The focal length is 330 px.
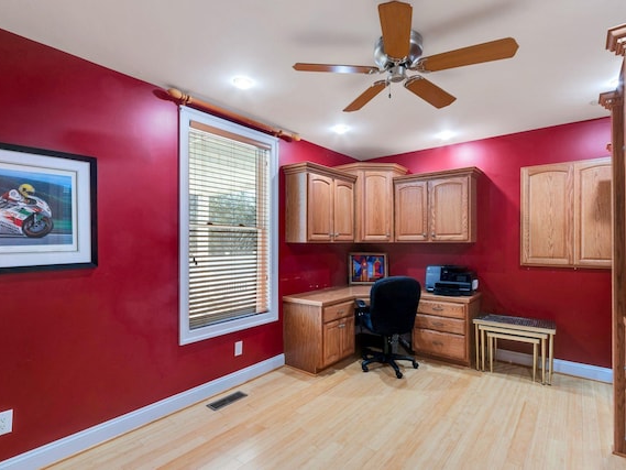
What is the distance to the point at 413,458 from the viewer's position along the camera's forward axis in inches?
79.2

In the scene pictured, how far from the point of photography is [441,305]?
3439 millimetres

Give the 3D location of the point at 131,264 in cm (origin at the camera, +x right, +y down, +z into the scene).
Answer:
(-130, 21, 241)

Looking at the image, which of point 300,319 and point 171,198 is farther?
point 300,319

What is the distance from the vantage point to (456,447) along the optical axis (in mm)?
2102

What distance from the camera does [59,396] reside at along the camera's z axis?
2.10m

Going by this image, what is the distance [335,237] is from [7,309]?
9.06ft

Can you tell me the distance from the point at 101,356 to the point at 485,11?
10.2 ft

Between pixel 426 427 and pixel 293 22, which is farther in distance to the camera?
pixel 426 427

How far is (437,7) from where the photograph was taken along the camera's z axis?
1637mm

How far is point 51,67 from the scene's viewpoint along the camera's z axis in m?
2.08

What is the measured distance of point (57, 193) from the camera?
209cm

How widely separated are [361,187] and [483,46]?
8.29ft

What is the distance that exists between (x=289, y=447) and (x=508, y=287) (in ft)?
9.20

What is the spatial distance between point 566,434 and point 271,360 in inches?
98.3

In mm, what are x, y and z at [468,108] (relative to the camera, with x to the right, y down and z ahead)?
(1392, -1132, 2872)

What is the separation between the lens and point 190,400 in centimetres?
273

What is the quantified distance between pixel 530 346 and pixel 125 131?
4.21 m

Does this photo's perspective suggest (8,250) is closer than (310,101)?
Yes

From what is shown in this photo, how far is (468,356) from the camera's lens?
3302 millimetres

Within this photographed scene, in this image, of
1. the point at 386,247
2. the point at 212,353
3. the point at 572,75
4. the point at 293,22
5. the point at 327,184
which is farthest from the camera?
the point at 386,247

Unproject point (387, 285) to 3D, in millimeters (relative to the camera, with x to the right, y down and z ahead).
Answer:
(719, 483, 3097)

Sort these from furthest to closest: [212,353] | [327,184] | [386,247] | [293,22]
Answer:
[386,247] → [327,184] → [212,353] → [293,22]
